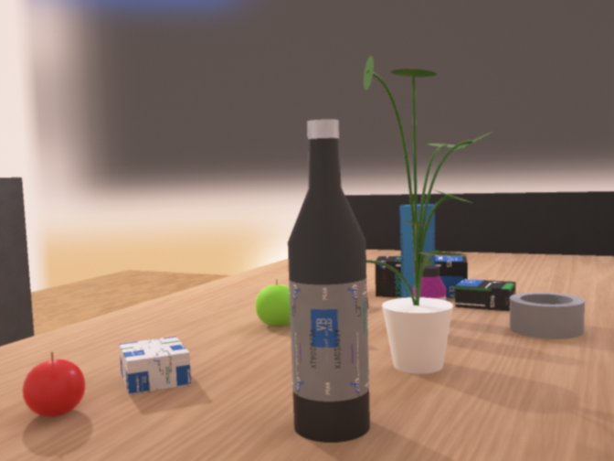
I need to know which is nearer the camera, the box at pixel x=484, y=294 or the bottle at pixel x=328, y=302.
The closer one is the bottle.
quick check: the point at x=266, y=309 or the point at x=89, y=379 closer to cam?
Looks like the point at x=89, y=379.
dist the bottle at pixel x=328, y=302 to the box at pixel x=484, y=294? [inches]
It comes to 23.7 inches.
